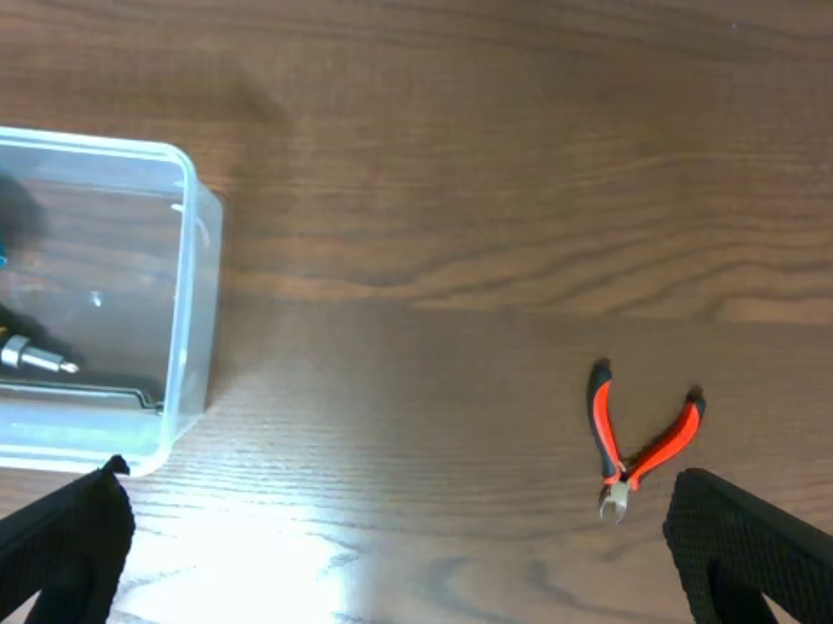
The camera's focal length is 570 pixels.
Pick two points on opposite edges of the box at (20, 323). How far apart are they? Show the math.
True size: about 18.6 cm
Opposite edges: (10, 465), (36, 130)
Apparent size = sqrt((36 - 10)^2 + (465 - 130)^2) = 336 px
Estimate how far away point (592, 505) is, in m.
0.410
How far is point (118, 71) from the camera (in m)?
0.409
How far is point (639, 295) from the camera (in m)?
0.412
